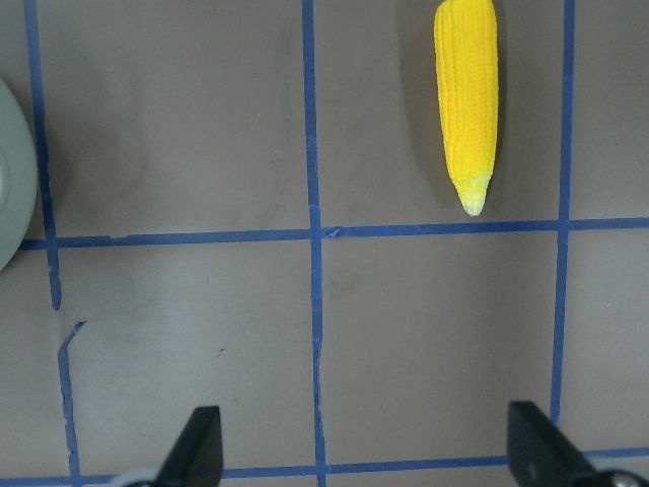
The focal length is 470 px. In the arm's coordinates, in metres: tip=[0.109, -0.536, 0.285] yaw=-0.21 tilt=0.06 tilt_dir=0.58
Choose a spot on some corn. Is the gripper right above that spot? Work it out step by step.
Corn: at (464, 22)
Where the gripper would land: (329, 287)
Offset right in the image ≈ 0.110 m
Offset up in the image ≈ 0.221 m
Image right, in the arm's axes = (cos(yaw), sin(yaw)) = (cos(-0.21), sin(-0.21)) = (0.978, -0.208)
Image up, in the arm's axes = (-sin(yaw), cos(yaw)) = (0.208, 0.978)
Move = offset right × image right + offset up × image up = 0.110 × (0.978, -0.208) + 0.221 × (0.208, 0.978) = (0.154, 0.193) m
Goal = tip + move = (0.109, -0.536) + (0.154, 0.193) = (0.263, -0.343) m
Length of the move = √(0.154² + 0.193²) = 0.247 m
Lined up (within 0.02 m)? 0.247 ≥ 0.02, so no
